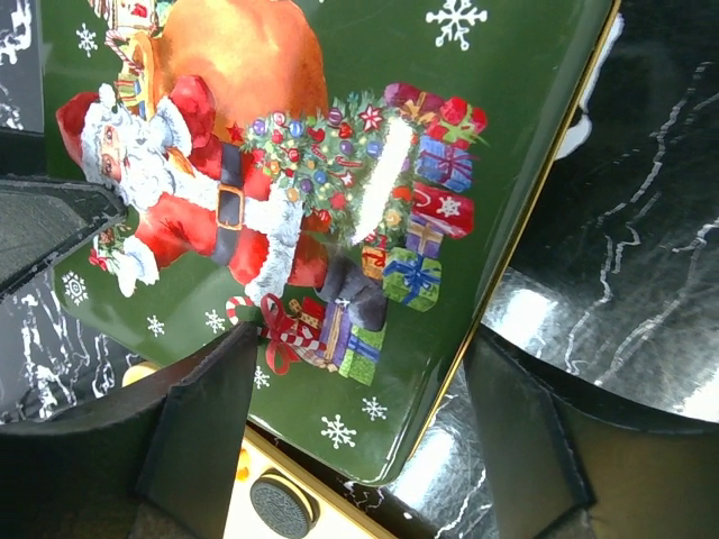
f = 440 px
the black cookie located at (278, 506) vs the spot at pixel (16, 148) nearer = spot at pixel (16, 148)
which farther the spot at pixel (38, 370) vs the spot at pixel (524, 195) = spot at pixel (38, 370)
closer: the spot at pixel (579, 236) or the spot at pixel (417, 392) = spot at pixel (417, 392)
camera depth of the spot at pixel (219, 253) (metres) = 0.144
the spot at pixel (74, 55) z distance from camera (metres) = 0.142
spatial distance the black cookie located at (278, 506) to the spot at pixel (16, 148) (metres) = 0.233
